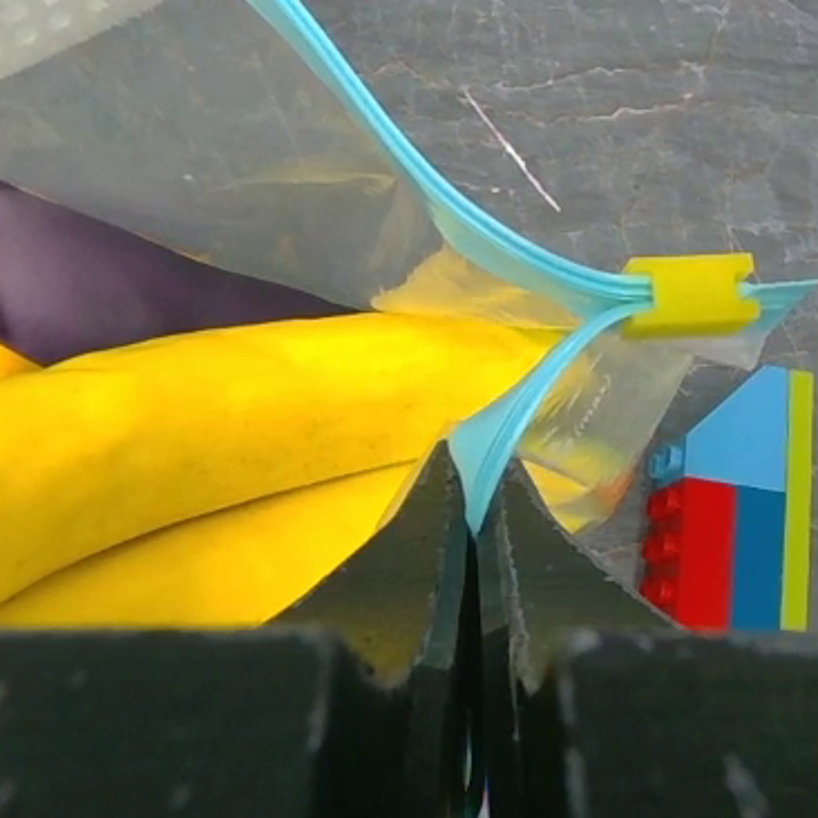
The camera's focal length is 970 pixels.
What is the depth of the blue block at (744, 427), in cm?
37.3
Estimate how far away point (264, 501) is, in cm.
18.0
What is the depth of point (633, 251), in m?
0.403
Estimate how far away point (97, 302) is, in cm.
19.7
